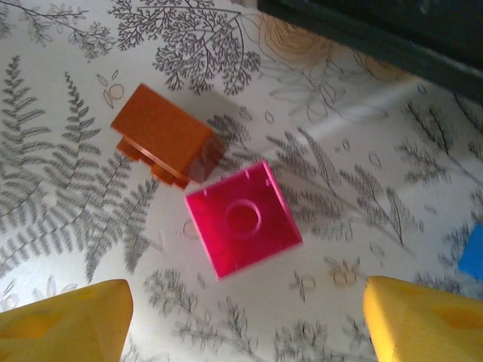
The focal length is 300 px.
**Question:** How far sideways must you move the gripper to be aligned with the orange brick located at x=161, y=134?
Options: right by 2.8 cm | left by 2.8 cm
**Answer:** left by 2.8 cm

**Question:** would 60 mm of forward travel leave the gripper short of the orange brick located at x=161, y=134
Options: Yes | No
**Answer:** No

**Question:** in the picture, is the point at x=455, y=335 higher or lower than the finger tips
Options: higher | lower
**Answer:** lower

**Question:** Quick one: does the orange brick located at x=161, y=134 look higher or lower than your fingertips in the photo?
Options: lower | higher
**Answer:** higher

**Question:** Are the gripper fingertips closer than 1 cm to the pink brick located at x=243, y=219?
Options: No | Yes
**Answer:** No

